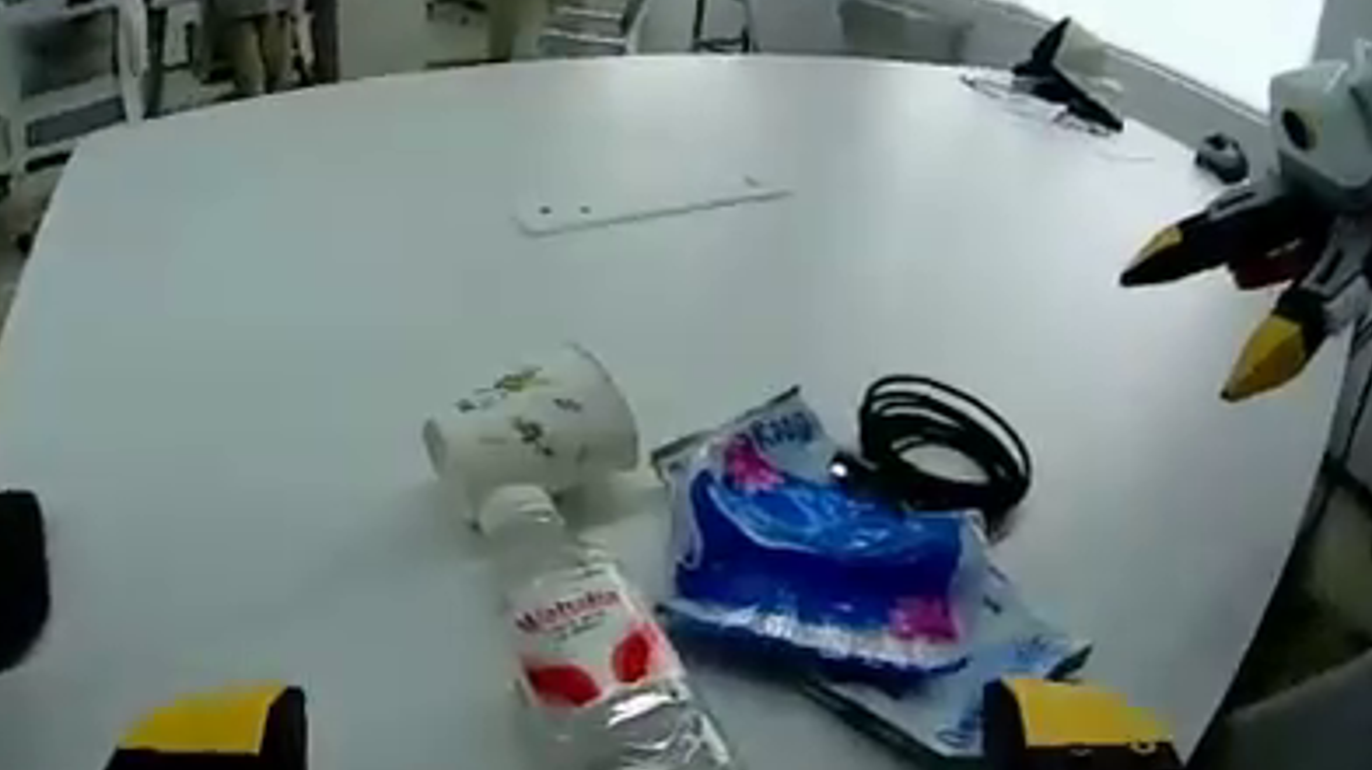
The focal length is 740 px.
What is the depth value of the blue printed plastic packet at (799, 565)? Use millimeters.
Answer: ~297 mm
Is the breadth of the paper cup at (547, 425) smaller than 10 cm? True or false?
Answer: True
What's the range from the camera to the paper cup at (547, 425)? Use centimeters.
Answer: ~32.0 cm
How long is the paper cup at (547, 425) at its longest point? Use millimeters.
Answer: ~87 mm
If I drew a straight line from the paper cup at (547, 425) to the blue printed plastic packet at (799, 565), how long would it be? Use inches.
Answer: ~4.9 in
